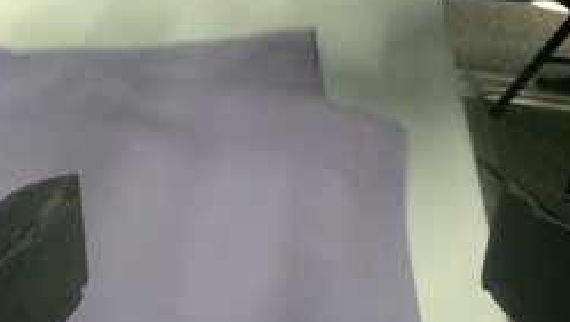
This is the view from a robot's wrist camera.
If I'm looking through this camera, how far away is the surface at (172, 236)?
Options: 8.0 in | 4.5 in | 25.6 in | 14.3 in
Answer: 8.0 in
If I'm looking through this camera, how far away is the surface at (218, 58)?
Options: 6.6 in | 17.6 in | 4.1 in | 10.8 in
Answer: 10.8 in
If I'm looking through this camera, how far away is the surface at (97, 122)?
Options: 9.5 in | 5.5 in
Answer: 9.5 in
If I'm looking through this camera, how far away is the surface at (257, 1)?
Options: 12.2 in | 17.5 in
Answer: 12.2 in
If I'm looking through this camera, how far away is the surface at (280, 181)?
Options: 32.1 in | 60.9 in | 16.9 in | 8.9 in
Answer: 8.9 in
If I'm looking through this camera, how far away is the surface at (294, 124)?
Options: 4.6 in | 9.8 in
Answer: 9.8 in
